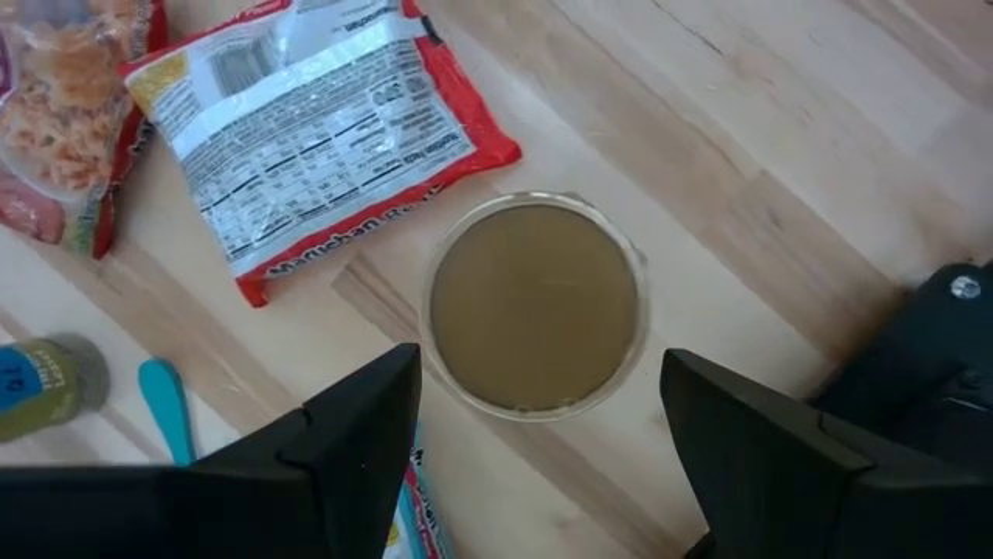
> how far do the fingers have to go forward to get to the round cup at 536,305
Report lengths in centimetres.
1.9 centimetres
